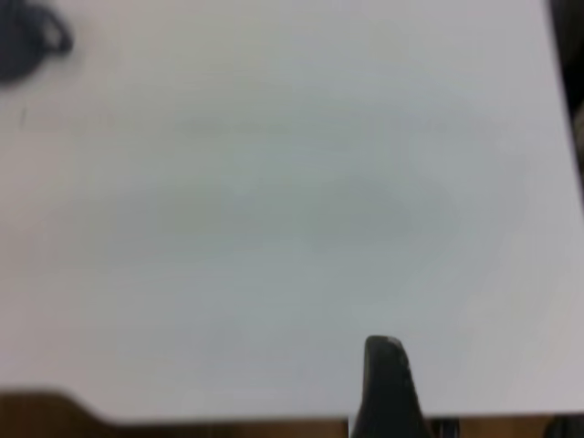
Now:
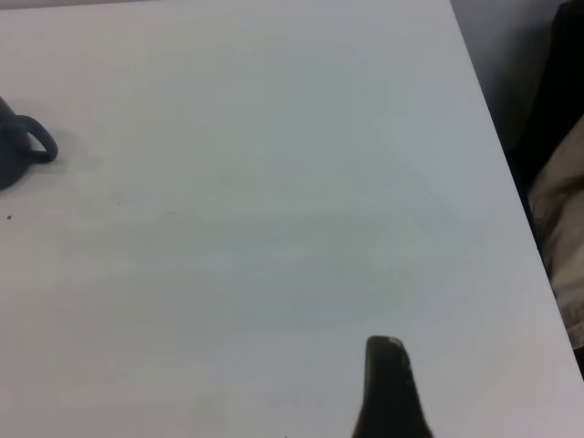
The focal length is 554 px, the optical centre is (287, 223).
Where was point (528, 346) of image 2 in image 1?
[560, 287]
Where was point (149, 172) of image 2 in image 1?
[171, 73]
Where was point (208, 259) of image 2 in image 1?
[232, 173]
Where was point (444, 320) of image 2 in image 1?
[475, 255]
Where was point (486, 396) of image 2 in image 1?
[510, 335]
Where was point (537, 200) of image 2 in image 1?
[581, 127]
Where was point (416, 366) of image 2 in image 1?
[441, 300]
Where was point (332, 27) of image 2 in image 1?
out of view
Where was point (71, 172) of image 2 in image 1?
[88, 67]
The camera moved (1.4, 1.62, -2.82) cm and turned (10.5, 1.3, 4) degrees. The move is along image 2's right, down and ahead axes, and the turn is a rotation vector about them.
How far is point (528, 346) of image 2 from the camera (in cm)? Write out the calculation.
Match in image 1: (560, 287)
Lens distortion: small
With the camera's turn undone = (560, 287) rotated by (-10.5, -1.3, -4) degrees = (561, 372)
Disparity in x = 561 − 528 = 33 px
Pixels from centre = 561 − 287 = 274 px
Depth = (focal length × move right − pixels from centre × move ahead) / disparity = (554 × 1.4 − 274 × (-2.82)) / 33 = (775.6 − (-772.68)) / 33 = 1548.28 / 33 = 46.9 cm
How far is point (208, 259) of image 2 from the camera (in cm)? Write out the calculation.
Match in image 1: (232, 173)
Lens distortion: small
With the camera's turn undone = (232, 173) rotated by (-10.5, -1.3, -4) degrees = (219, 279)
Disparity in y = 279 − 259 = 20 px
Pixels from centre = 279 − 223 = 56 px
Depth = (focal length × move down − pixels from centre × move ahead) / disparity = (554 × 1.62 − 56 × (-2.82)) / 20 = (897.48 − (-157.92)) / 20 = 1055.4 / 20 = 52.8 cm
